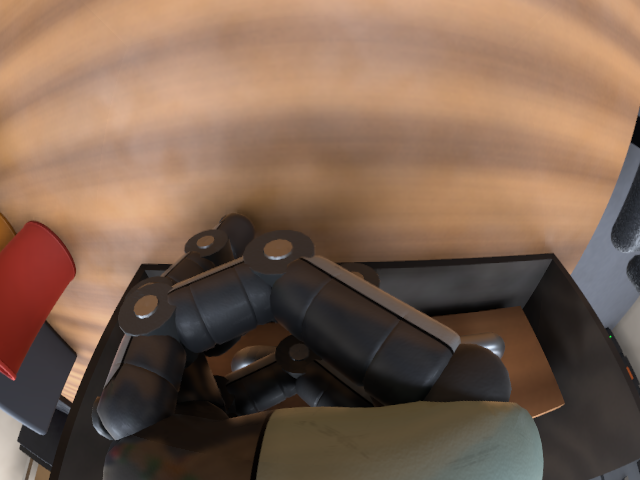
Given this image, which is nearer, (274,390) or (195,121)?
(274,390)

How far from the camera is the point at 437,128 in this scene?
0.11 m

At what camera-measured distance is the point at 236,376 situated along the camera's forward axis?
8.8 cm

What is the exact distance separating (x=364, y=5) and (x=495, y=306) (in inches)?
7.90

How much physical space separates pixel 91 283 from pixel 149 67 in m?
0.17

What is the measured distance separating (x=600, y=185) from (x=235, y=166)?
221 mm

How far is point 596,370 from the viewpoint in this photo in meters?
0.10

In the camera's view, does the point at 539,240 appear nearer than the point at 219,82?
No

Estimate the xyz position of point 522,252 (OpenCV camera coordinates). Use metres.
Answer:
(0.132, 0.008, 0.154)

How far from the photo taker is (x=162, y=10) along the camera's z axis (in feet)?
0.25

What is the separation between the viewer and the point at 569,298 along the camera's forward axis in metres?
0.13

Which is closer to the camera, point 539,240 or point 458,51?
point 458,51

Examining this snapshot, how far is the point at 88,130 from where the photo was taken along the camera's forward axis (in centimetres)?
10.4

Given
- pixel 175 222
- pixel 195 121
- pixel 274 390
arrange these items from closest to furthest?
pixel 274 390, pixel 195 121, pixel 175 222

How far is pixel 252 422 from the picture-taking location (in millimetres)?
35

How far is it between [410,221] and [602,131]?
0.14 meters

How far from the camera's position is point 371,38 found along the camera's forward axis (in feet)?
0.29

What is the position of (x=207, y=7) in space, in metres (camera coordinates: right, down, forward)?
(-0.043, -0.089, 0.078)

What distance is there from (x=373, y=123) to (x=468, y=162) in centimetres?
5.0

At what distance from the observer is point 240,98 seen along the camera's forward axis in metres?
0.10

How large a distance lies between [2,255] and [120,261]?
9.5 cm

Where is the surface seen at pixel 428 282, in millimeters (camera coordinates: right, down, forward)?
(64, 25, 159)

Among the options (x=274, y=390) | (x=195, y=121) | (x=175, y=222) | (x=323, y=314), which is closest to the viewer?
(x=323, y=314)
